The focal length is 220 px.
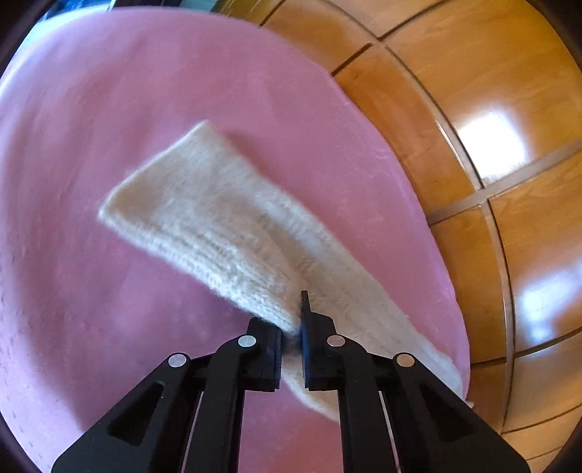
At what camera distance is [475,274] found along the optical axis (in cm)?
33.4

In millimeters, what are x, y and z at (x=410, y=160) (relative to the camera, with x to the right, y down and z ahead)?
(247, -171, 383)

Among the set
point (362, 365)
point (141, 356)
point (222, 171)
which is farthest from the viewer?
point (222, 171)

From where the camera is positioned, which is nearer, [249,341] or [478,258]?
[249,341]

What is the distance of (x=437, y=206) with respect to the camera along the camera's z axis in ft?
1.213

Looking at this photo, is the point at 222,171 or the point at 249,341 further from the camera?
the point at 222,171

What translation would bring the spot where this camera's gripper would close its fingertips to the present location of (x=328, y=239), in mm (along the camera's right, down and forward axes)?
(28, -38, 26)

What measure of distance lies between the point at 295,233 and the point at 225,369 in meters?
0.101

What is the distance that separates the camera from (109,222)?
9.2 centimetres

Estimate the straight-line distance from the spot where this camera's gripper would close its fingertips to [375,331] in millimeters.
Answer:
87

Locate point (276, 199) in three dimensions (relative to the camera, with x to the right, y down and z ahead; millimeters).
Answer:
(-9, -29, 146)

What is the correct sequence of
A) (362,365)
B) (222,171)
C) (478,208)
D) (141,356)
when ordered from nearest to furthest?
(362,365)
(141,356)
(222,171)
(478,208)

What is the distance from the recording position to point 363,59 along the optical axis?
339mm

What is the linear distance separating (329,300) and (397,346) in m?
0.097

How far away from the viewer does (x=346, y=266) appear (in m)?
0.162

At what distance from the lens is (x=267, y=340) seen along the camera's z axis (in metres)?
0.082

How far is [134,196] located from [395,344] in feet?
0.767

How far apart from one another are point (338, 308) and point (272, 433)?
10.3cm

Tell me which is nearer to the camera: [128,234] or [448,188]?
[128,234]

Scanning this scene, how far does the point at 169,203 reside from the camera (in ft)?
0.356

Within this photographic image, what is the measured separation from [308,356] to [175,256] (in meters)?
0.082

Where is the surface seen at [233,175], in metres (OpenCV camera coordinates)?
(-0.036, -0.044, 0.136)

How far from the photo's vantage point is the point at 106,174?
0.313ft

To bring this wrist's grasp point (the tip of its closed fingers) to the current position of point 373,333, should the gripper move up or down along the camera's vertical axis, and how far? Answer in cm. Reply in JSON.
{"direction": "down", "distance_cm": 3.8}

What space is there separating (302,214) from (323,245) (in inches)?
1.04

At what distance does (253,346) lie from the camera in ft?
0.244

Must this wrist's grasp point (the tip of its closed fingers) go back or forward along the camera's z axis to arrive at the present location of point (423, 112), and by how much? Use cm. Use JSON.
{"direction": "forward", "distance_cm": 19.7}
